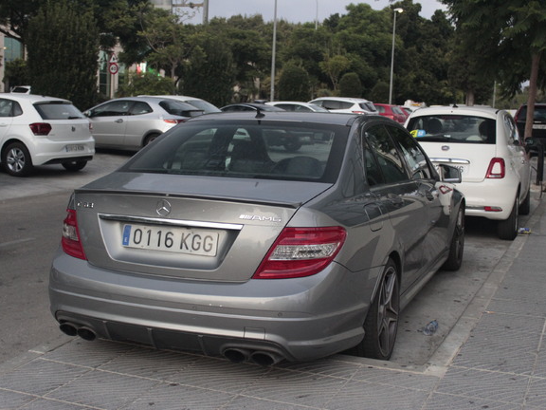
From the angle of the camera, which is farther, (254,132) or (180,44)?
(180,44)

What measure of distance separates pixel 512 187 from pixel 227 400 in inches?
246

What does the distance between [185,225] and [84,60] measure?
1796 cm

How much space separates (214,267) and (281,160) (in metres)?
1.01

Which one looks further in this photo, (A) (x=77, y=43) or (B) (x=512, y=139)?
(A) (x=77, y=43)

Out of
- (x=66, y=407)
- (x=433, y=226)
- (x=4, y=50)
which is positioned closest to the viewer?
(x=66, y=407)

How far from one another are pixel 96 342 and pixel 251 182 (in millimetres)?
1520

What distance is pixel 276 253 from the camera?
3799 millimetres

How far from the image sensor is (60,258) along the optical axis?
4.30 metres

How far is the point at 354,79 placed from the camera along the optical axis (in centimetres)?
6085

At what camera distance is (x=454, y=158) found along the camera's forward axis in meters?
9.29

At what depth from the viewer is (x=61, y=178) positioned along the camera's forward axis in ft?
49.0

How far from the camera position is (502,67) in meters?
15.8

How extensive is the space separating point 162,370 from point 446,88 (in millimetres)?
71018

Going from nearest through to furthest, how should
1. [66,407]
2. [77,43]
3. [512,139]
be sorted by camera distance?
[66,407]
[512,139]
[77,43]

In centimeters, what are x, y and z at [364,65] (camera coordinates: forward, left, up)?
(7198, -888, 1348)

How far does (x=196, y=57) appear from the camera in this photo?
95.4 ft

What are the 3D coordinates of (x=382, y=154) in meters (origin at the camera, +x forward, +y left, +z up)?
(5.20, -0.77, 0.36)

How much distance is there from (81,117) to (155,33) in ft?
72.1

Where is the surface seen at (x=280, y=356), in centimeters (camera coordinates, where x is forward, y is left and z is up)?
(386, -4, -79)

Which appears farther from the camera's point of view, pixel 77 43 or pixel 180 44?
pixel 180 44

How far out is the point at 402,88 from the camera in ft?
242

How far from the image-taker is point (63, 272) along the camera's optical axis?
13.7 feet
